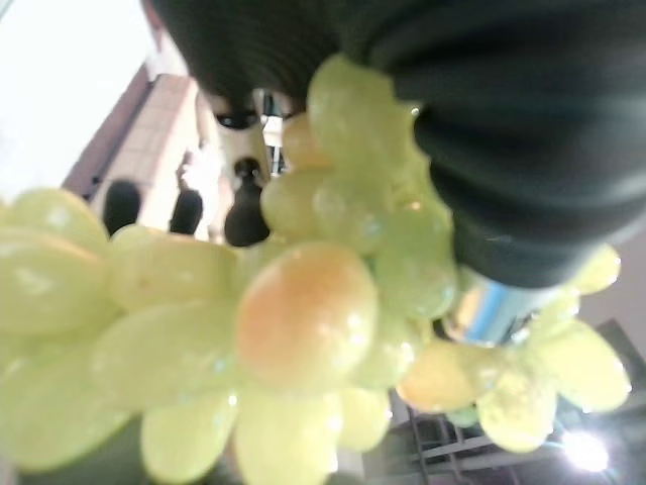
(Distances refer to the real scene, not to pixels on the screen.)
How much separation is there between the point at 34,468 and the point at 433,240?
3.90 inches

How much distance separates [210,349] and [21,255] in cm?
4.8

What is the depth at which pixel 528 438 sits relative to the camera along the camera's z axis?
104 millimetres

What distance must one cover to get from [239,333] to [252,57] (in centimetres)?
6.8

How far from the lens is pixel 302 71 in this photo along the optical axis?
3.16 inches

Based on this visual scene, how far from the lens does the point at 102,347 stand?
7.0cm

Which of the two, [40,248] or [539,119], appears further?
[40,248]

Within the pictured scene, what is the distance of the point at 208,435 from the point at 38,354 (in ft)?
0.14

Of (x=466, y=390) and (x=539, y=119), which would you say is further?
(x=466, y=390)

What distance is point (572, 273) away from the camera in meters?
0.06

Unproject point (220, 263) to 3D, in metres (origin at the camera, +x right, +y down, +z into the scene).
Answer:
(-0.028, 0.000, 0.082)

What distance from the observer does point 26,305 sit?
69 mm

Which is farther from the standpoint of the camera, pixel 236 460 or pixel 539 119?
pixel 236 460

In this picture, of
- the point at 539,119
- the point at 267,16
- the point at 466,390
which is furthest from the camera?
the point at 466,390

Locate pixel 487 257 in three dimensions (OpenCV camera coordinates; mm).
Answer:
(32, -1, 64)

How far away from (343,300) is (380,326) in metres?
0.01

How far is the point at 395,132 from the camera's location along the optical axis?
0.07 m

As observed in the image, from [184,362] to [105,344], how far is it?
1.8cm

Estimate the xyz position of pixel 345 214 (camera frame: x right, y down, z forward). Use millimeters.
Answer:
(4, -11, 75)

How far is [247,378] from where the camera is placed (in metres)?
0.07

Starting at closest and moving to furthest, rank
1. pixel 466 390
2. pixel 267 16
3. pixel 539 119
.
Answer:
1. pixel 539 119
2. pixel 267 16
3. pixel 466 390

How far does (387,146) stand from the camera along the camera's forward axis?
0.07m

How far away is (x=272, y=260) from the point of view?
7.7 cm
